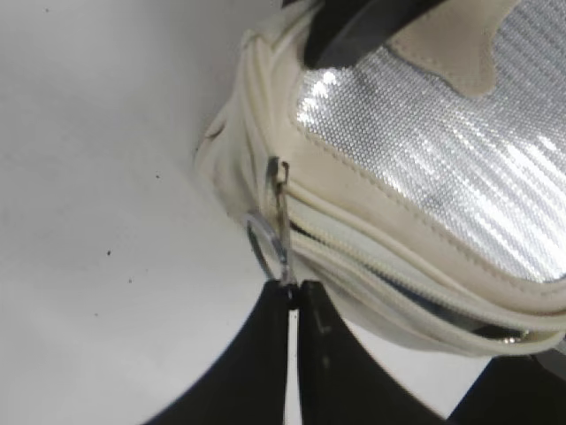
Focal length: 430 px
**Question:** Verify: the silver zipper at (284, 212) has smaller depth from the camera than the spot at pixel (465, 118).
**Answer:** Yes

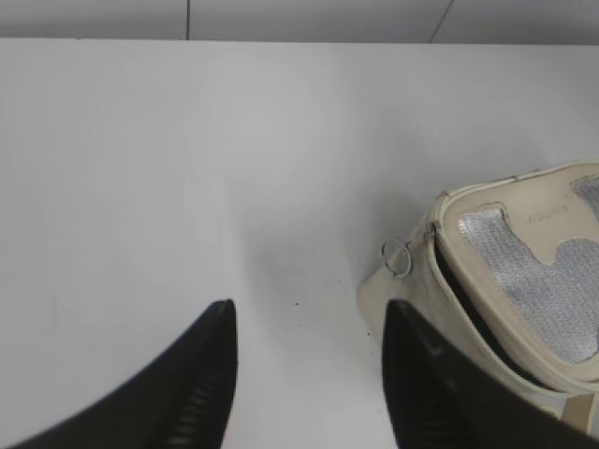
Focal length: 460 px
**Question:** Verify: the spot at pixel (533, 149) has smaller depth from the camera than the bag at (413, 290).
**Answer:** No

